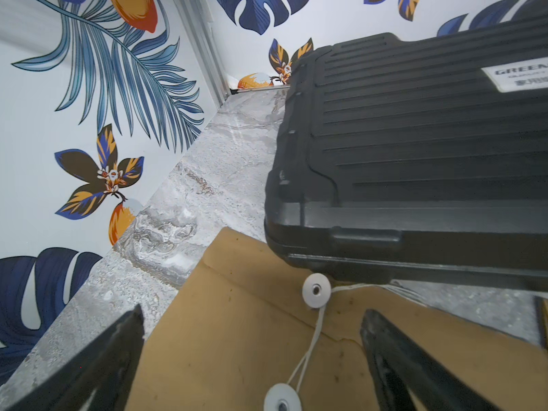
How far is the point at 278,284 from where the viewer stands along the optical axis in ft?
0.65

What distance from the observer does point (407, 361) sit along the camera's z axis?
7.5 centimetres

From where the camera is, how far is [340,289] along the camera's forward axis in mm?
185

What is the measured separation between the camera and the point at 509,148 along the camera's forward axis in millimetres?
146

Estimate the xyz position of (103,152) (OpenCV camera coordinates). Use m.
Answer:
(-0.226, -0.065, 0.281)

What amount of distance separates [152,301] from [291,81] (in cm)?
27.7

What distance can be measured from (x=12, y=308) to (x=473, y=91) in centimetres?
46.5

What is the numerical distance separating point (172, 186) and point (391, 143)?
0.29 meters

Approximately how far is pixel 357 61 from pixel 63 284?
424 millimetres

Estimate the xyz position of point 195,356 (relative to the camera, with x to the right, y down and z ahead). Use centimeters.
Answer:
(-6.2, 10.9, 17.8)

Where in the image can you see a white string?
(317, 334)

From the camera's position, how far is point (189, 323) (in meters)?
0.19

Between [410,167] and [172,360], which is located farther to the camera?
[172,360]

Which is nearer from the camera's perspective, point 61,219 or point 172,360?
point 172,360

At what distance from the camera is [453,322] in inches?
6.37

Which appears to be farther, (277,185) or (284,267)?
(284,267)

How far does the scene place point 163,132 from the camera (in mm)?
359

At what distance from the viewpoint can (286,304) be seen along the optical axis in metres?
0.19
